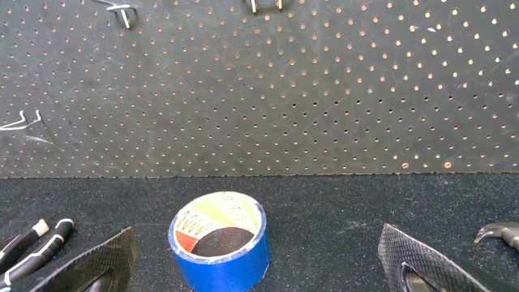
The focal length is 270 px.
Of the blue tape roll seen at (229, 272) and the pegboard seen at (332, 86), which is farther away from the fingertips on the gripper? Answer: pegboard
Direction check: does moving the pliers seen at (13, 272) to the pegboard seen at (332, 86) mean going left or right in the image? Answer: right
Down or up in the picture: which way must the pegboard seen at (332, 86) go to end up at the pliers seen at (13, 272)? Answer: down
